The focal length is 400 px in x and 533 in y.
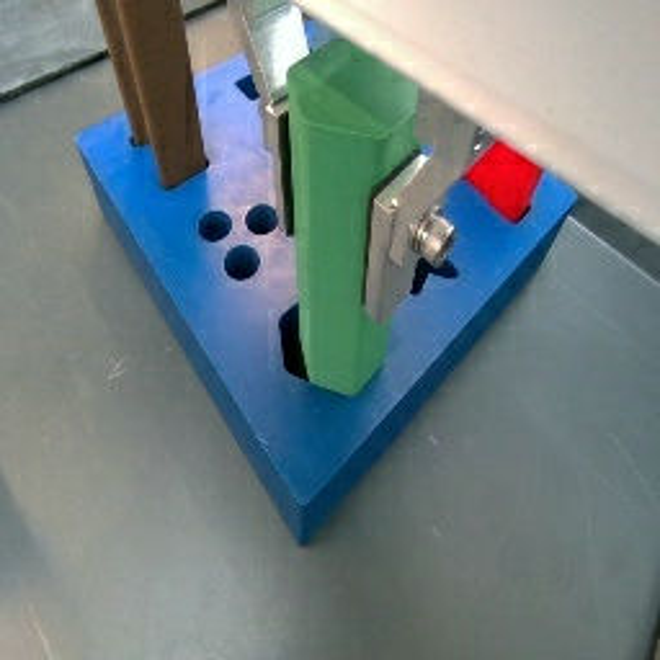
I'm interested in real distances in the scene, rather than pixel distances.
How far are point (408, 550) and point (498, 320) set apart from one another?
0.437 ft

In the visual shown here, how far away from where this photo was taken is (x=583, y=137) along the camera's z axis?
6.2 cm

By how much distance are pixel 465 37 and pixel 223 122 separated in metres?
0.22

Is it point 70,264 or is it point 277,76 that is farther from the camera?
point 70,264

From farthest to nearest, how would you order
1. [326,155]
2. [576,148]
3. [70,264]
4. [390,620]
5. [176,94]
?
[70,264]
[176,94]
[390,620]
[326,155]
[576,148]

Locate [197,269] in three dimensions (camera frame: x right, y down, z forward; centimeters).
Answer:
(-6.5, -2.4, 20.9)

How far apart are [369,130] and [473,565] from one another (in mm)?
169

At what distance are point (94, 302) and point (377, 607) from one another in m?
0.22

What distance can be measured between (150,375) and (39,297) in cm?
9.0

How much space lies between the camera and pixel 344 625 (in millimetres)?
185

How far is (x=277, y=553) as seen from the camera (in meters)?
0.20

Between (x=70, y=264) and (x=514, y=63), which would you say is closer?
(x=514, y=63)

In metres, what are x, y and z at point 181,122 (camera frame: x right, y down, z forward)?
(-0.077, -0.085, 0.218)

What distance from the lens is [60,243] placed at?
10.89 inches

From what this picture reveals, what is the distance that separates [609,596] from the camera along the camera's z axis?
197 millimetres

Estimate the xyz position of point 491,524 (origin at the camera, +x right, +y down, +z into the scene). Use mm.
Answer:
(88, 77, 209)

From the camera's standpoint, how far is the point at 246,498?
0.21m

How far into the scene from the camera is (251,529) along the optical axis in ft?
0.66

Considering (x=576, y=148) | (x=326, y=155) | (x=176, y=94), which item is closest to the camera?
(x=576, y=148)

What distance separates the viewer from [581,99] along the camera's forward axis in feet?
0.20

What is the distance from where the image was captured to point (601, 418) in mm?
240

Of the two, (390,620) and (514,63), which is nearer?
(514,63)

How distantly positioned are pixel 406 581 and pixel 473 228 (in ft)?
0.49
